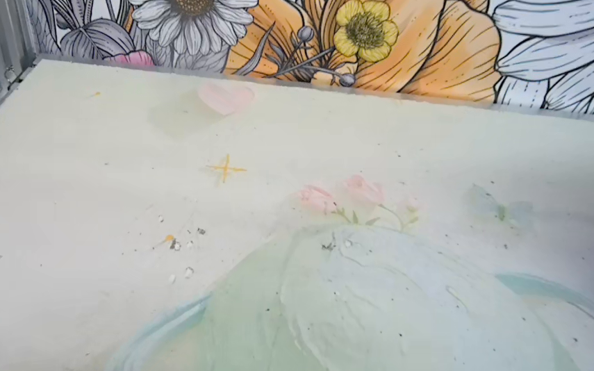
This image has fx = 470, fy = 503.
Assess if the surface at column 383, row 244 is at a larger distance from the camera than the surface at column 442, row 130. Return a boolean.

False

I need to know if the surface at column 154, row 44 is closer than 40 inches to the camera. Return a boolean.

True

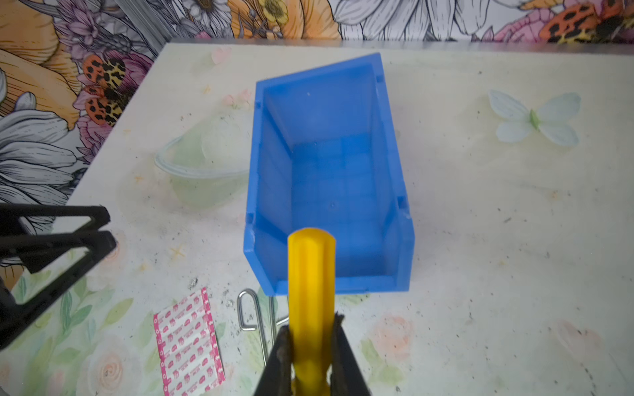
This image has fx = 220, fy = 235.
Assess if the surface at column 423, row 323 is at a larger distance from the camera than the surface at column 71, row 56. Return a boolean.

False

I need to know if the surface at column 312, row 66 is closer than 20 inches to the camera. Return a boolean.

True

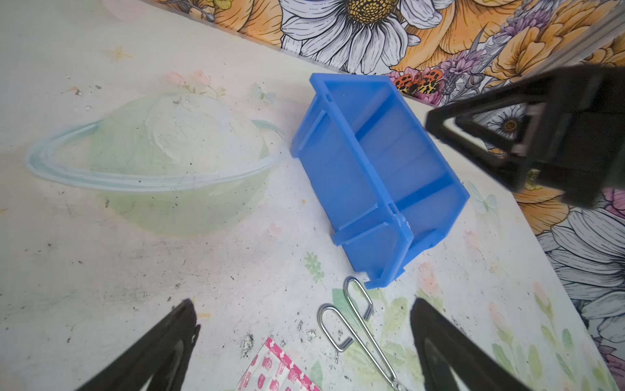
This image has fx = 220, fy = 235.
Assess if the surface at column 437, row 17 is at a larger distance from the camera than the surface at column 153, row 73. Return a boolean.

True

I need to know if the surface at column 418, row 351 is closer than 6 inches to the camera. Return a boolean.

True

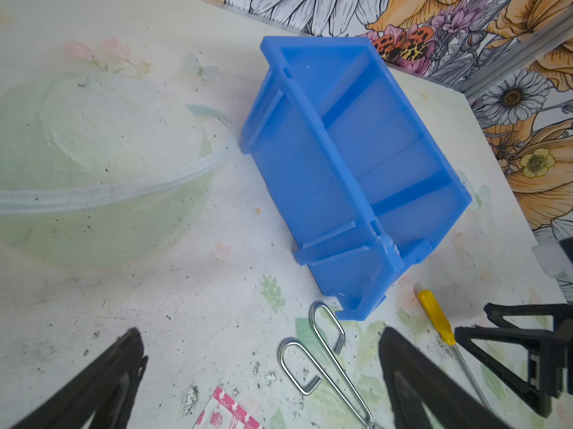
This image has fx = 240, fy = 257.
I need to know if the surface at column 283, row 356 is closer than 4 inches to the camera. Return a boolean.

False

